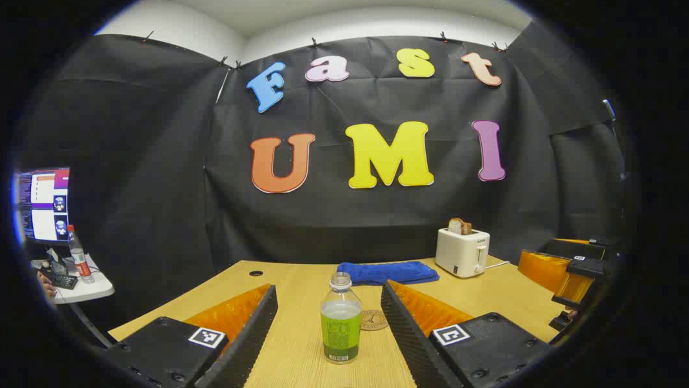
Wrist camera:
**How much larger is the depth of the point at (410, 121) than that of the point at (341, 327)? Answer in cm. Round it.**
51

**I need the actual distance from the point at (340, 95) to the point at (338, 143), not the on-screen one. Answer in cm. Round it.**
24

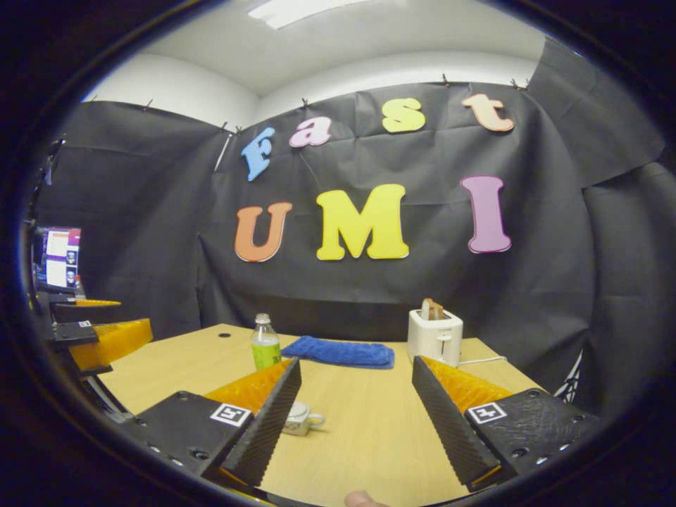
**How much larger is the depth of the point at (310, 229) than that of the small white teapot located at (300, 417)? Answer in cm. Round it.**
65

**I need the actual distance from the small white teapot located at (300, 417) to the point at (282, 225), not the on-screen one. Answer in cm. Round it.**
84

